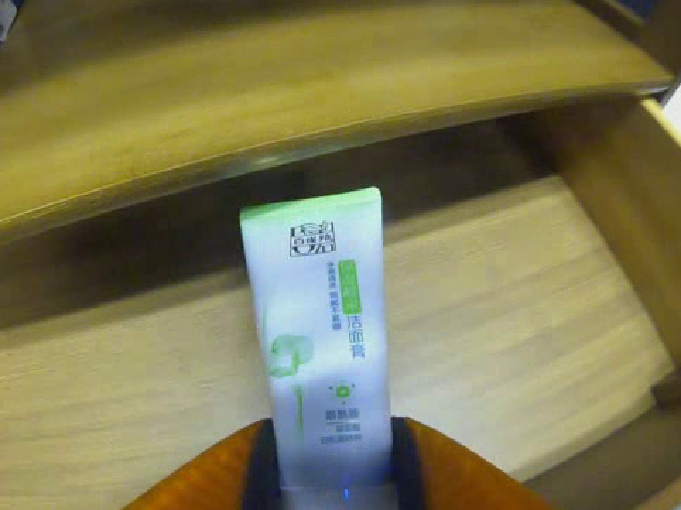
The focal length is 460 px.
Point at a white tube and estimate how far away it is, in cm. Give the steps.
Pixel: (310, 238)
Opposite edges: (271, 386), (385, 370)
Span in pixels = √((385 - 271)² + (386 - 370)²) = 115 px
Physical span ≈ 3.4 cm
Distance from the camera = focal length · physical span / span in pixels = 460 · 3.4 / 115 = 13.6 cm
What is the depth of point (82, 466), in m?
0.20
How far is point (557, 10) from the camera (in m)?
0.25
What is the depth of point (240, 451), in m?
0.12
